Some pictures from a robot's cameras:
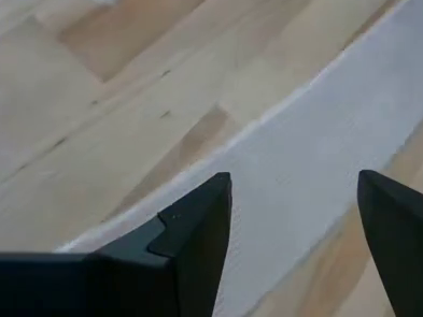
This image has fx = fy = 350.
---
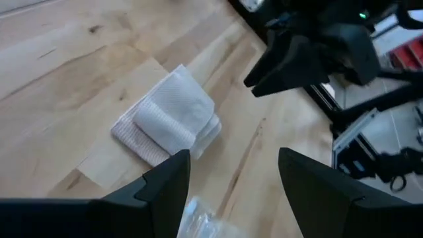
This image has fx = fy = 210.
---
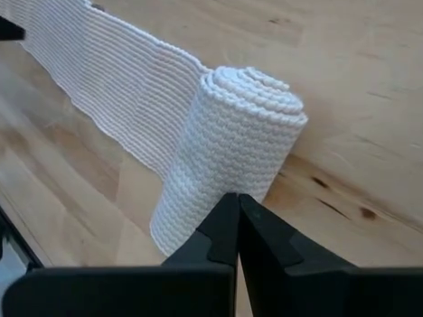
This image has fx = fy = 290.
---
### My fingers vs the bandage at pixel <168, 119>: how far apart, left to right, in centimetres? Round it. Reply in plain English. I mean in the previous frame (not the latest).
It comes to 6 cm to the left.

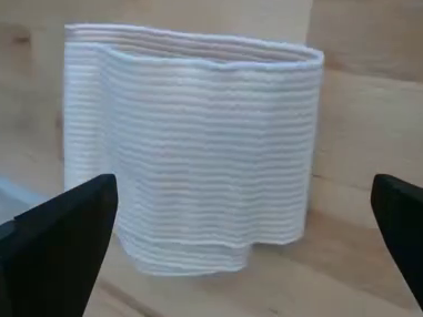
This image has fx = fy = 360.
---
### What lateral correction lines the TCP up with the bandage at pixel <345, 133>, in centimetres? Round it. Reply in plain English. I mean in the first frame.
4 cm to the right.

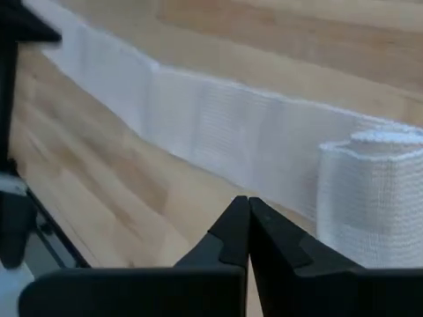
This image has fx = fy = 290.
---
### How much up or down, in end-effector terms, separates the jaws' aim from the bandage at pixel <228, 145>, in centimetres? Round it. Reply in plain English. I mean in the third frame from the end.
The bandage at pixel <228, 145> is 2 cm up.

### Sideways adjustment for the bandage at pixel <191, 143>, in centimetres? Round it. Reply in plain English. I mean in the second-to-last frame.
It comes to 2 cm to the left.

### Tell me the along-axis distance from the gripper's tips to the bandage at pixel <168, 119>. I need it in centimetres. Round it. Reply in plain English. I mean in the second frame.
About 13 cm, forward only.

